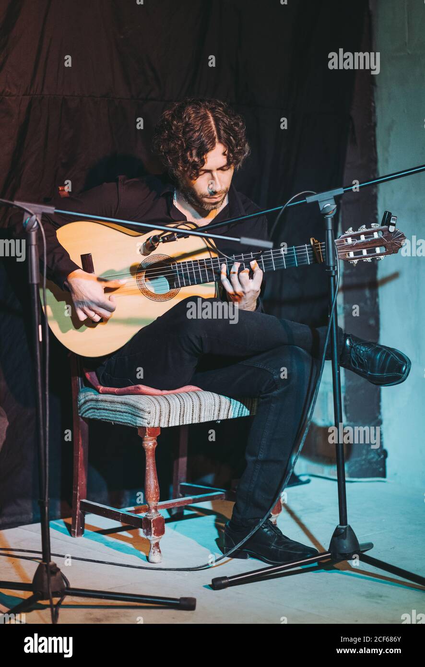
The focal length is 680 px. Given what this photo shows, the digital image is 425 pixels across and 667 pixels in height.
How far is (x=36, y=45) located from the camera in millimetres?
2547

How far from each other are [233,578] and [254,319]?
822 millimetres

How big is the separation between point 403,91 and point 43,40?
5.38ft

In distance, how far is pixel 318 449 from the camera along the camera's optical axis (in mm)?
3371

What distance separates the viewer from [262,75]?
10.2 ft

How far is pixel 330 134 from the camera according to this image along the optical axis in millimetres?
3254

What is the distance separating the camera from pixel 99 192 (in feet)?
8.21

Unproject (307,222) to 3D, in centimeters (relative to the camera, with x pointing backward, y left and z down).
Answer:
(-324, -45, -53)

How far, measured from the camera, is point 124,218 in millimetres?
2557

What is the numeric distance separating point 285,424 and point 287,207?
0.74 m

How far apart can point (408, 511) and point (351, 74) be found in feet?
6.68

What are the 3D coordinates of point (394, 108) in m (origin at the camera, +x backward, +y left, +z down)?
(-3.20, -0.86, -1.06)

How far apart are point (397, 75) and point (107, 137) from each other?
1425 millimetres

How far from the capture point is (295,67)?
317 cm

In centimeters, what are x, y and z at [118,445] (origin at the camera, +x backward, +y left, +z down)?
(-289, 40, 48)

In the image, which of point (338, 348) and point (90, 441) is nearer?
point (338, 348)

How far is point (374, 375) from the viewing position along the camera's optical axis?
86.7 inches

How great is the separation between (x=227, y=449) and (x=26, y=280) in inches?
47.4

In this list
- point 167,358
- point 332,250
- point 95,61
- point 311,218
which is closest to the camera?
point 332,250

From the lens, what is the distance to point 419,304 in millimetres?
3096

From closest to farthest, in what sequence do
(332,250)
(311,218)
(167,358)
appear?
(332,250), (167,358), (311,218)

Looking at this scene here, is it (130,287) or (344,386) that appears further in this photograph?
(344,386)

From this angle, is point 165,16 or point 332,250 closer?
point 332,250
